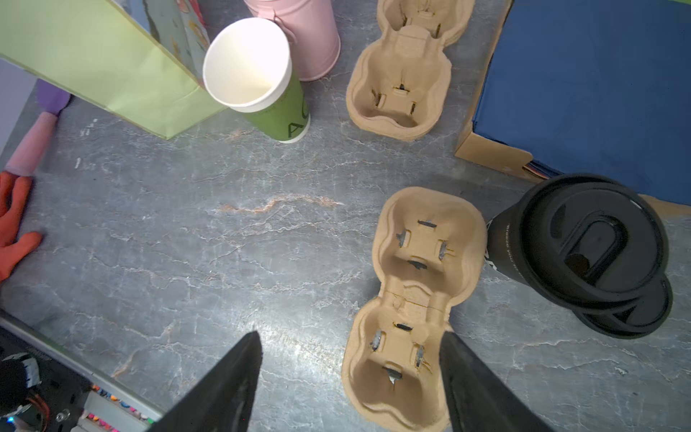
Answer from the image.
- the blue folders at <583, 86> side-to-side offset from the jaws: Right 0.238 meters
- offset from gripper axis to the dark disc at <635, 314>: Right 0.273 meters, down 0.100 meters
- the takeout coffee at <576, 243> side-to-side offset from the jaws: Right 0.149 meters
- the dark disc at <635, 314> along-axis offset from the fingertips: 0.098 meters
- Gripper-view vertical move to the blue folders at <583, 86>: Up
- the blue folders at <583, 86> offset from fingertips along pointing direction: 0.204 meters
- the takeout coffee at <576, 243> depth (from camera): 0.157 meters
